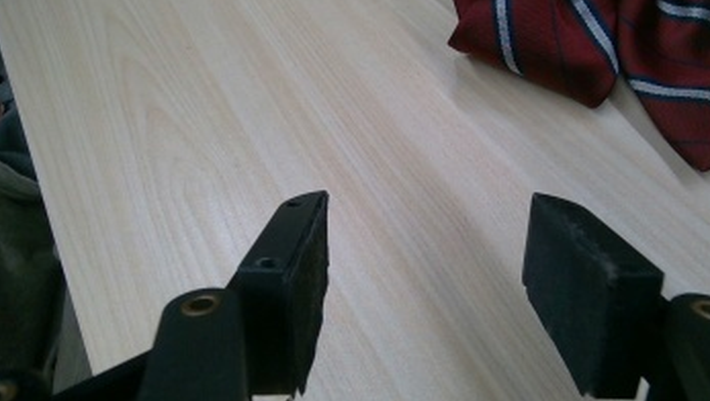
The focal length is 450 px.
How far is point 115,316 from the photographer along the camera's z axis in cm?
19.8

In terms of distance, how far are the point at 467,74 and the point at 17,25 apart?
0.934 feet

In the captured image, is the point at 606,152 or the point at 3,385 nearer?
the point at 3,385

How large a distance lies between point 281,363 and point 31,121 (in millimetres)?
254

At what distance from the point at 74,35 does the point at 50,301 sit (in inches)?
6.42

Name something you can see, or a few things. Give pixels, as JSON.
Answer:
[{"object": "striped tie", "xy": [614, 29]}]

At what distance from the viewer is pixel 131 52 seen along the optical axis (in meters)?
0.25

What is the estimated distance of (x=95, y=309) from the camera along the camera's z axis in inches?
7.94

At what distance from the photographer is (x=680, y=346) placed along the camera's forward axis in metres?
0.06

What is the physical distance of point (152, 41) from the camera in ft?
0.82

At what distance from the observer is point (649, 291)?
67 millimetres

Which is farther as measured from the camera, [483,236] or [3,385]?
[483,236]

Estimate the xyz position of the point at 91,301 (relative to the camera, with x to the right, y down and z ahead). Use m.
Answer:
(-0.116, 0.045, 0.204)

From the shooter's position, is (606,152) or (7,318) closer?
(606,152)

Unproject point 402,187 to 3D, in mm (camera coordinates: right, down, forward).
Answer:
(20, -5, 181)

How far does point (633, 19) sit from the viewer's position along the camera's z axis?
0.516ft

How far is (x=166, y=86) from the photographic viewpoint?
9.28 inches

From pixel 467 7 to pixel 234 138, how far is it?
0.12 m
